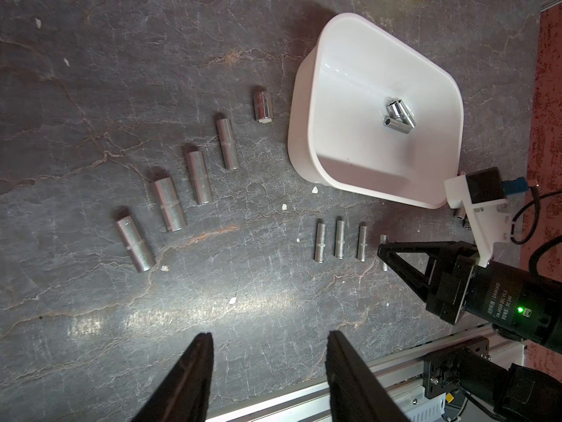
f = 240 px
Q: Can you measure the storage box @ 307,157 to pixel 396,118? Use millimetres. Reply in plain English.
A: The distance separating the storage box @ 307,157 and pixel 396,118 is roughly 202mm.
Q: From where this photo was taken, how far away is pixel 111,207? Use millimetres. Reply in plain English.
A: Pixel 111,207 is at a depth of 204mm.
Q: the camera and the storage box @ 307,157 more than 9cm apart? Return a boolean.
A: True
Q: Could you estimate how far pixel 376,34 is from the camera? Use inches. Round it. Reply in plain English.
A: From the viewpoint of this photo, pixel 376,34 is 10in away.
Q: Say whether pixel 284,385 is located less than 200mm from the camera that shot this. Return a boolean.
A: False
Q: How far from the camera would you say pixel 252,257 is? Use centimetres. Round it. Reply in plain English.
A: Pixel 252,257 appears at a camera distance of 27cm.
